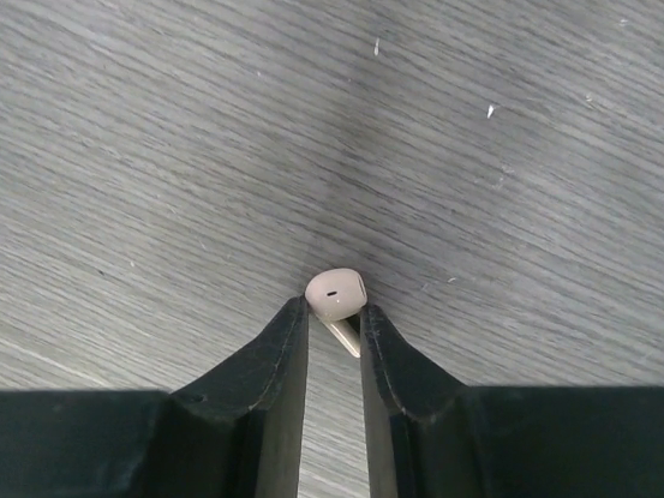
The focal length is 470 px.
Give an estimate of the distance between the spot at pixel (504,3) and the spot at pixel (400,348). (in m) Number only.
0.089
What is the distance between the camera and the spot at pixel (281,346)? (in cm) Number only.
10.4
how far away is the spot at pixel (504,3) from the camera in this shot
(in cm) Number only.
11.6
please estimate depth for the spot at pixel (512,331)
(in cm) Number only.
14.5
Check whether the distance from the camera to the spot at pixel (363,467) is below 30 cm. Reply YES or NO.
YES.
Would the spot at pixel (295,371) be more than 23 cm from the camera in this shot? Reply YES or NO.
NO.
